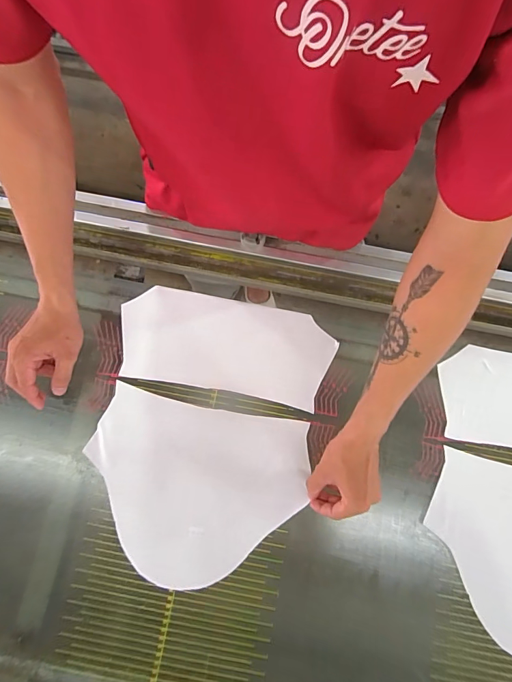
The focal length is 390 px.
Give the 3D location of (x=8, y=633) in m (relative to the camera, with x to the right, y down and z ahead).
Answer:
(-0.328, 0.389, 0.515)

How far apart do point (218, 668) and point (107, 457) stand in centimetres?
31.0

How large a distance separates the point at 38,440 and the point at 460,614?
62.9 cm

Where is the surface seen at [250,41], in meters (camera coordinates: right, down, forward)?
(-0.003, -0.169, 0.219)

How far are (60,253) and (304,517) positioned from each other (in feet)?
1.567

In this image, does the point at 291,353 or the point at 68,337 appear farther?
the point at 291,353

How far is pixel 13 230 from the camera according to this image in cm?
62.7

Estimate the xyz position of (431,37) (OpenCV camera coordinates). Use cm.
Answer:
(9.4, -16.3, 20.8)

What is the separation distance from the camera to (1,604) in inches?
20.57

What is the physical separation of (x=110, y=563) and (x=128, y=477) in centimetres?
11.4

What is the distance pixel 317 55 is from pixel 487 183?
0.159 m

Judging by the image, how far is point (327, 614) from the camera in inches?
20.58

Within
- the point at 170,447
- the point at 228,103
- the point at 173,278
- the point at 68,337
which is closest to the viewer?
the point at 228,103

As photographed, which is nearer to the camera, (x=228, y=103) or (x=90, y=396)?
(x=228, y=103)

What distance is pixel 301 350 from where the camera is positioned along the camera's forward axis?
23.38 inches

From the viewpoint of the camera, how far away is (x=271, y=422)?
57.4 cm

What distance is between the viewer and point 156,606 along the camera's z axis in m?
0.517

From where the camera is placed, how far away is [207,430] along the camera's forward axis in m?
0.569

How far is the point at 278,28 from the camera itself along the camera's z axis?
0.677 feet

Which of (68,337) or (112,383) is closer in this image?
(68,337)

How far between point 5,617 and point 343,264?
26.95 inches

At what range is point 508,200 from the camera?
293mm

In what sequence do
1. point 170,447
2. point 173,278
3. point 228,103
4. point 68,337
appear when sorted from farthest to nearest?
point 173,278, point 170,447, point 68,337, point 228,103
